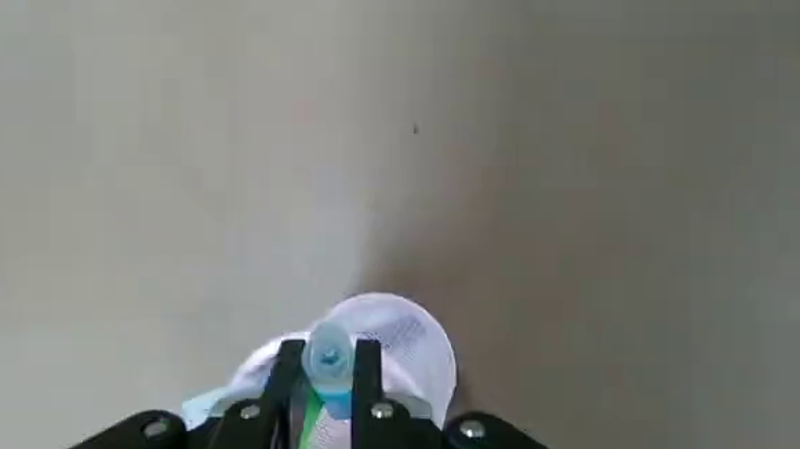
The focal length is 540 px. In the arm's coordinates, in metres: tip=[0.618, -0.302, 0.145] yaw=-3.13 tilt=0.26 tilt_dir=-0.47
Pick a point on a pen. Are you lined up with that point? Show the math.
Pen: at (330, 362)
Spot straight below the gripper: (332, 369)
Gap right in the image ≈ 0.002 m
Gap up in the image ≈ 0.005 m
Image right, in the arm's axes = (cos(yaw), sin(yaw)) = (cos(-3.13), sin(-3.13)) = (-1.000, -0.012)
Image up, in the arm's axes = (-sin(yaw), cos(yaw)) = (0.012, -1.000)
Move = gap right × image right + gap up × image up = 0.002 × (-1.000, -0.012) + 0.005 × (0.012, -1.000) = (-0.002, -0.005) m
New position = tip + move = (0.618, -0.302) + (-0.002, -0.005) = (0.616, -0.307) m
Length of the move = √((-0.002)² + (-0.005)²) = 0.005 m
Lined up (within 0.02 m)? 0.005 < 0.02, so yes
